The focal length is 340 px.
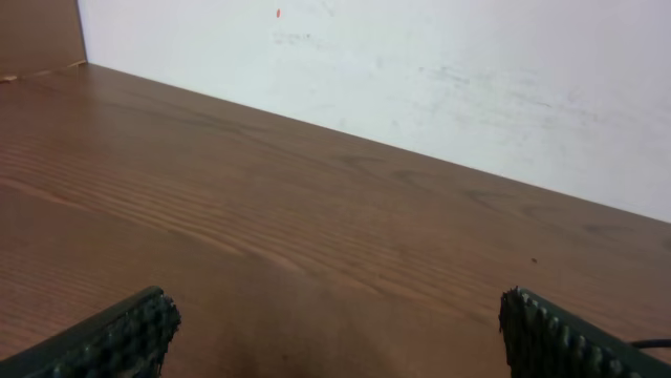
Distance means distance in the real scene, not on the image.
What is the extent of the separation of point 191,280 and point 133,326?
230 millimetres

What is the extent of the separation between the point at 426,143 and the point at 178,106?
42.4cm

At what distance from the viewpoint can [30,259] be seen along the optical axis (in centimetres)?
27.0

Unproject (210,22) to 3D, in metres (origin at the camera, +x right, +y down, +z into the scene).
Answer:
(-0.211, -0.274, 0.558)

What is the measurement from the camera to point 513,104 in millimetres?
548

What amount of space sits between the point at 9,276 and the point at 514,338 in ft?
1.110

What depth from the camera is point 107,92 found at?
540mm

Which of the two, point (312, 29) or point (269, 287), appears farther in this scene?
point (312, 29)

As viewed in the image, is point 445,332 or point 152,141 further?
point 152,141

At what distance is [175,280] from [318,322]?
0.407 ft

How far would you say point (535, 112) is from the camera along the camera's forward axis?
54.9 centimetres

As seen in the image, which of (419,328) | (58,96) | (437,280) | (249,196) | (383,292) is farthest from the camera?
(58,96)

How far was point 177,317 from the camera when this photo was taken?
3.82 inches

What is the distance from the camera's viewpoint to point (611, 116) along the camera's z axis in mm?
533

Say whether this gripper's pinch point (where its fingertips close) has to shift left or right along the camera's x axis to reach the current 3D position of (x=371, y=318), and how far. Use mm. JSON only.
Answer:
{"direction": "right", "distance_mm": 30}

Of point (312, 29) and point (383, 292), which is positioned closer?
point (383, 292)

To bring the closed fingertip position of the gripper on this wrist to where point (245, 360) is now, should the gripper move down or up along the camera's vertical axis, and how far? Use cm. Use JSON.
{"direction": "down", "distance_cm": 8.9}

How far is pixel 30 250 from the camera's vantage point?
276mm

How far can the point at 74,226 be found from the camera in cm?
30.7

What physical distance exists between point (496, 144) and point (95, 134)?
0.604 m

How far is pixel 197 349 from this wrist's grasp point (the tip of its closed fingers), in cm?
19.4

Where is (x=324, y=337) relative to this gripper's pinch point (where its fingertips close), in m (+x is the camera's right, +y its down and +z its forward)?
(-0.010, 0.084, 0.175)

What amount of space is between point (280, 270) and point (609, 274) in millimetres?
417

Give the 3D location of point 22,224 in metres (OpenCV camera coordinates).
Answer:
(-0.277, 0.031, 0.295)

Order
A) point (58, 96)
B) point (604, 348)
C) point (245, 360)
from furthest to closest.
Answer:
point (58, 96)
point (245, 360)
point (604, 348)

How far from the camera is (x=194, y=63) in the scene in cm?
59.7

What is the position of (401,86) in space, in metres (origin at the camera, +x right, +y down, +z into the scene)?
(0.104, -0.169, 0.562)
